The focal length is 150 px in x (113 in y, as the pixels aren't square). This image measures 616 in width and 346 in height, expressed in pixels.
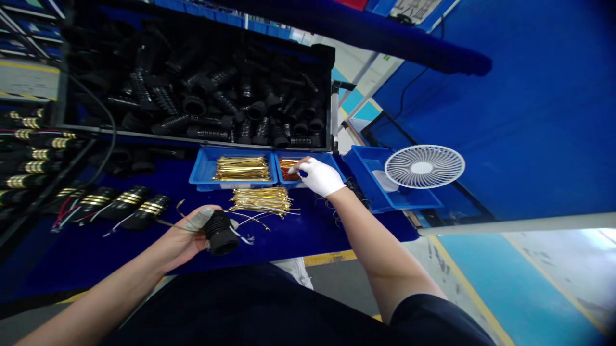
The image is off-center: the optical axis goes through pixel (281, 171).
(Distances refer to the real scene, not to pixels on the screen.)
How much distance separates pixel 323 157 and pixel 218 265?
0.458 m

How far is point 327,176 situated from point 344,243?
239mm

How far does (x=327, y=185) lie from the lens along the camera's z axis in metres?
0.317

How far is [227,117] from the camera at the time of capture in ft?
1.163

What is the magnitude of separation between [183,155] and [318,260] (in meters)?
1.342

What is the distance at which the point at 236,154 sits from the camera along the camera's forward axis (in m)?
0.446

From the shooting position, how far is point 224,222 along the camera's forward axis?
0.820ft

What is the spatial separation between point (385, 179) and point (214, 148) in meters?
0.570

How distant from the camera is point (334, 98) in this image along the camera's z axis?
664 mm

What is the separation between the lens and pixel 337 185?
0.326 metres

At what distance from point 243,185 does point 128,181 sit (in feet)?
0.857

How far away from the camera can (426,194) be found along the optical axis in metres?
0.486

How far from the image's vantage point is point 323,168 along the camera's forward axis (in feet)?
1.084

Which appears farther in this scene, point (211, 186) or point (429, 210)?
point (429, 210)

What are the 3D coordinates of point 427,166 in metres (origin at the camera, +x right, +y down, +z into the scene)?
(0.362, -0.018, 0.371)

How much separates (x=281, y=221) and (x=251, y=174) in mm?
181

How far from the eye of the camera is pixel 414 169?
15.24 inches

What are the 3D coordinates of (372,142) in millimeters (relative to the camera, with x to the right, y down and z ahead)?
(418, -179, 686)

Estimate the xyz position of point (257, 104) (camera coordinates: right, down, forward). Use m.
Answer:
(-0.058, -0.219, 0.364)
